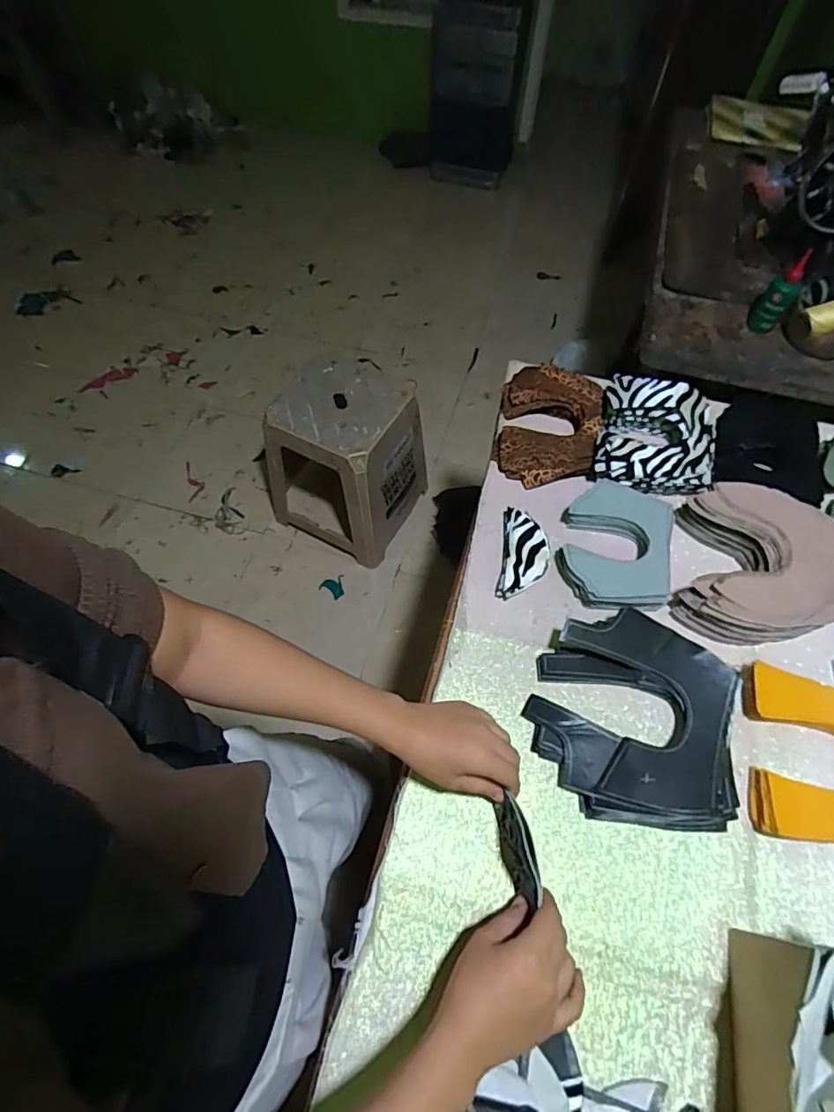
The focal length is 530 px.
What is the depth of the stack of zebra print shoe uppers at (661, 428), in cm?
68.3
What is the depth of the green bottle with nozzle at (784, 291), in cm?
79.5
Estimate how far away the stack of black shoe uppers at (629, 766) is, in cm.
52.3
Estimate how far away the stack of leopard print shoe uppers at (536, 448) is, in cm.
71.1
